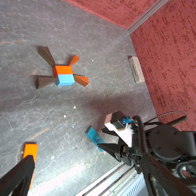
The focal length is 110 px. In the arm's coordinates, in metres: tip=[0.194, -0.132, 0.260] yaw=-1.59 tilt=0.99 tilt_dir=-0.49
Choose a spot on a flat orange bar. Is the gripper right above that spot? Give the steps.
Flat orange bar: pixel (30, 151)
Going straight down, the gripper lands at: (34, 149)
Offset right in the image ≈ -0.008 m
Offset up in the image ≈ -0.005 m
Image right, in the arm's axes = (cos(yaw), sin(yaw)) = (cos(-1.59), sin(-1.59)) = (-0.019, -1.000)
Image up, in the arm's axes = (-sin(yaw), cos(yaw)) = (1.000, -0.019)
Move = offset right × image right + offset up × image up = -0.008 × (-0.019, -1.000) + (-0.005) × (1.000, -0.019) = (-0.005, 0.008) m
Goal = tip + move = (0.194, -0.132) + (-0.005, 0.008) = (0.189, -0.124) m
Length of the move = √((-0.005)² + 0.008²) = 0.009 m
Lined up (within 0.02 m)? 0.009 < 0.02, so yes
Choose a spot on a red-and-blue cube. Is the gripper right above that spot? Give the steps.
Red-and-blue cube: pixel (63, 75)
Going straight down, the gripper lands at: (34, 149)
Offset right in the image ≈ 0.055 m
Offset up in the image ≈ 0.211 m
Image right, in the arm's axes = (cos(yaw), sin(yaw)) = (cos(-1.59), sin(-1.59)) = (-0.019, -1.000)
Image up, in the arm's axes = (-sin(yaw), cos(yaw)) = (1.000, -0.019)
Move = offset right × image right + offset up × image up = 0.055 × (-0.019, -1.000) + 0.211 × (1.000, -0.019) = (0.210, -0.059) m
Goal = tip + move = (0.194, -0.132) + (0.210, -0.059) = (0.404, -0.191) m
Length of the move = √(0.210² + (-0.059)²) = 0.218 m
Lined up (within 0.02 m)? 0.218 ≥ 0.02, so no
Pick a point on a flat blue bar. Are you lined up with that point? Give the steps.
Flat blue bar: pixel (94, 137)
Going straight down, the gripper lands at: (34, 149)
Offset right in the image ≈ 0.190 m
Offset up in the image ≈ 0.030 m
Image right, in the arm's axes = (cos(yaw), sin(yaw)) = (cos(-1.59), sin(-1.59)) = (-0.019, -1.000)
Image up, in the arm's axes = (-sin(yaw), cos(yaw)) = (1.000, -0.019)
Move = offset right × image right + offset up × image up = 0.190 × (-0.019, -1.000) + 0.030 × (1.000, -0.019) = (0.026, -0.191) m
Goal = tip + move = (0.194, -0.132) + (0.026, -0.191) = (0.220, -0.323) m
Length of the move = √(0.026² + (-0.191)²) = 0.193 m
Lined up (within 0.02 m)? 0.193 ≥ 0.02, so no
